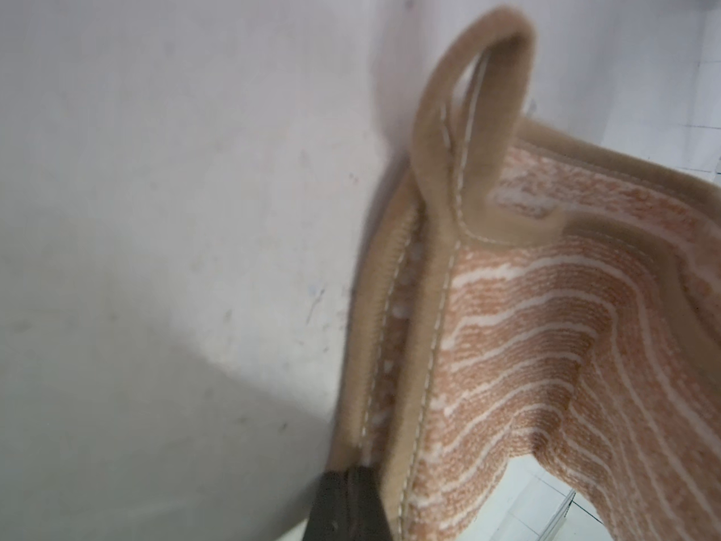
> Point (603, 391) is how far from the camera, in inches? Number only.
4.8
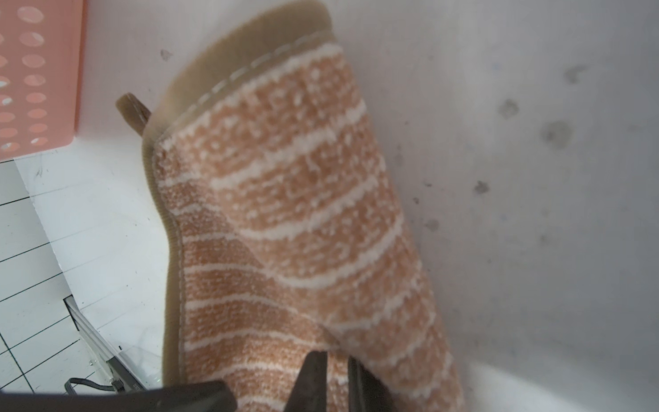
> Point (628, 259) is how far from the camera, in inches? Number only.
2.4
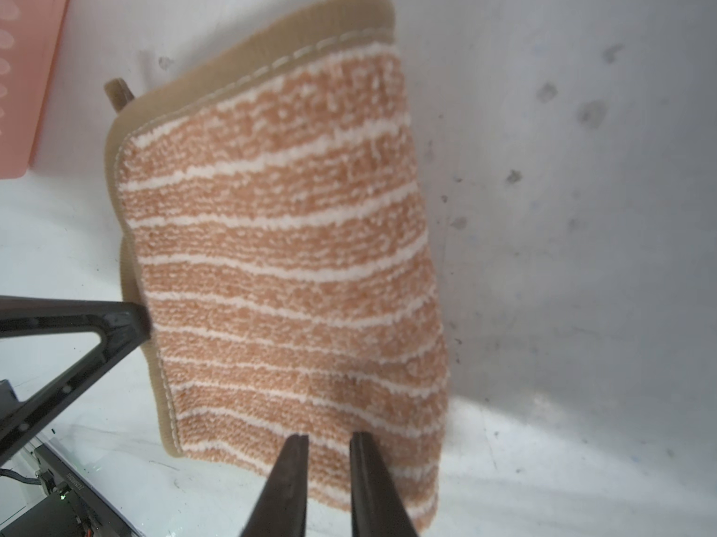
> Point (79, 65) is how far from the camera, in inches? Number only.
5.8
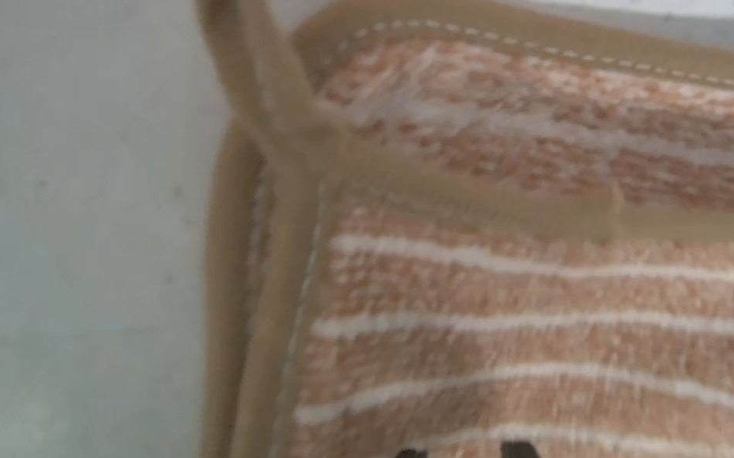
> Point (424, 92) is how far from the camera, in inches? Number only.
3.3
